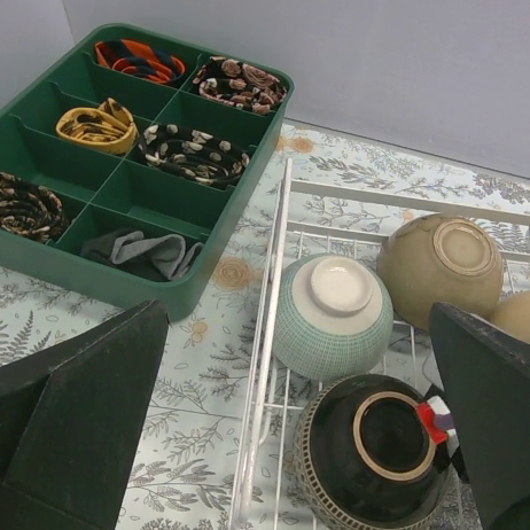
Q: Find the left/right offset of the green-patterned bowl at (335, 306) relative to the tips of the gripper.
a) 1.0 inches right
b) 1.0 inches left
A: a) 1.0 inches right
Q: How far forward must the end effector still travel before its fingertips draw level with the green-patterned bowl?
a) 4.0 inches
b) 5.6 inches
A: a) 4.0 inches
